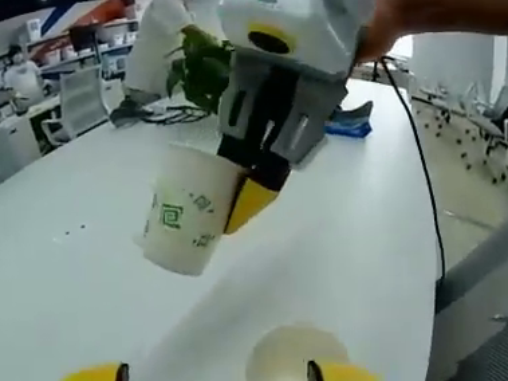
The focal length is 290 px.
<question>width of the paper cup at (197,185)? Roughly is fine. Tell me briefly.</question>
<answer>About 53 mm across.</answer>
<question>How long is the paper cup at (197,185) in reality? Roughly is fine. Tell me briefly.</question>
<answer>About 85 mm, I think.</answer>
